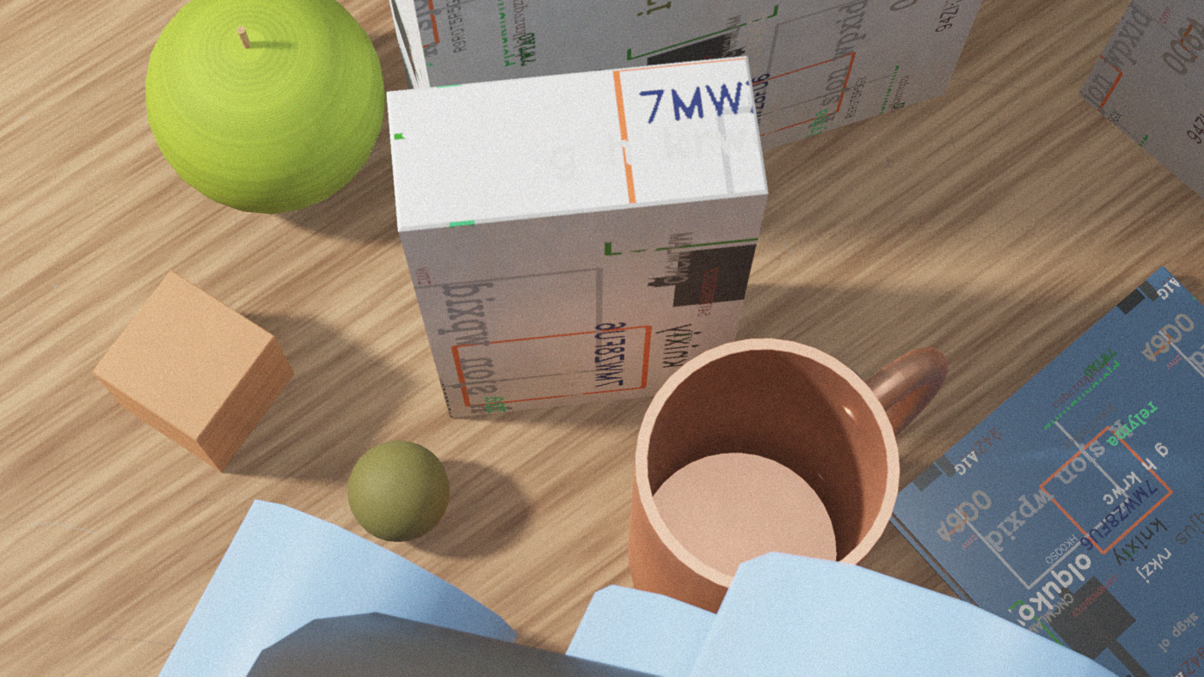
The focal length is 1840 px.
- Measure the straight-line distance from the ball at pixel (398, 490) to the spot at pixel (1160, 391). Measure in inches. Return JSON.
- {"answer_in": 10}
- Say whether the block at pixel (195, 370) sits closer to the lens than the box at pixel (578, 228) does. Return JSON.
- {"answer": false}
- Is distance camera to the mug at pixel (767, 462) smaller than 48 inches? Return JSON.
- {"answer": true}
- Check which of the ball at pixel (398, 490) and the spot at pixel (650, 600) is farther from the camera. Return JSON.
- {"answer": "ball at pixel (398, 490)"}
